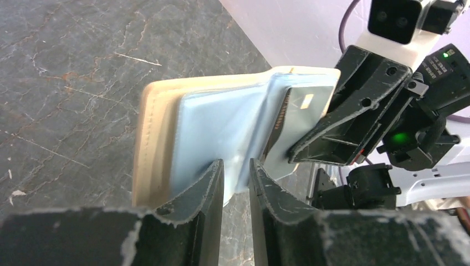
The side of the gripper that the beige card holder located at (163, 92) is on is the left.
